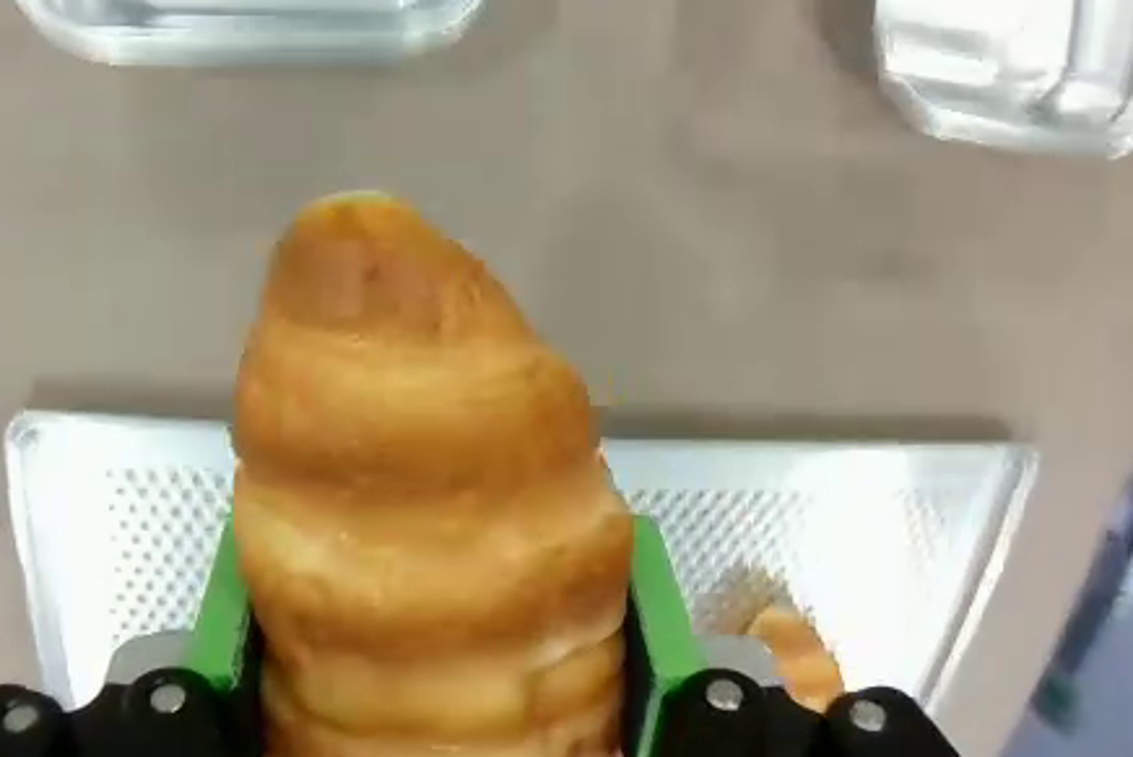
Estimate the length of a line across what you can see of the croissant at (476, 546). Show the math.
Physical size ≈ 4.9 cm
Endpoints: (240, 546), (630, 546)
Size in the image = 630 − 240 = 390 px
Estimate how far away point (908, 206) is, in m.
0.312
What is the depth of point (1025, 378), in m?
0.340
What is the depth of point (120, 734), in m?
0.094
